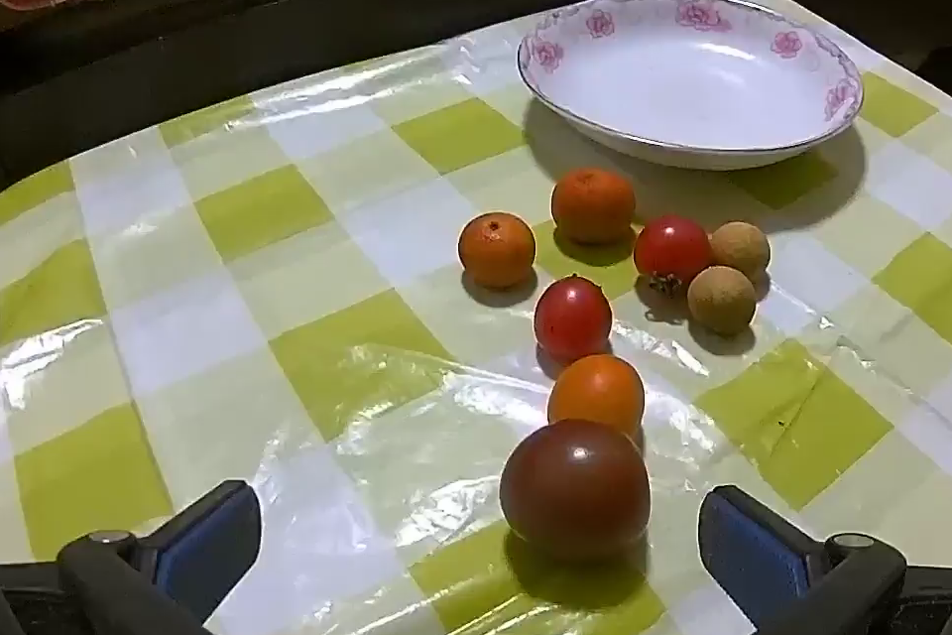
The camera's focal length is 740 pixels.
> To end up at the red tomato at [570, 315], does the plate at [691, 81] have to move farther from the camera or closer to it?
Closer.
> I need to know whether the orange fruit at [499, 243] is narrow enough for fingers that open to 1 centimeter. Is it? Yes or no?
No.
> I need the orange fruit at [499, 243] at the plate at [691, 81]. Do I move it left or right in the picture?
Right.
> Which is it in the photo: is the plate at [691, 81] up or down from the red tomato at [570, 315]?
Up.
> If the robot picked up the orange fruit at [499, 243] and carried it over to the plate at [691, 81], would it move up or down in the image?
Up.
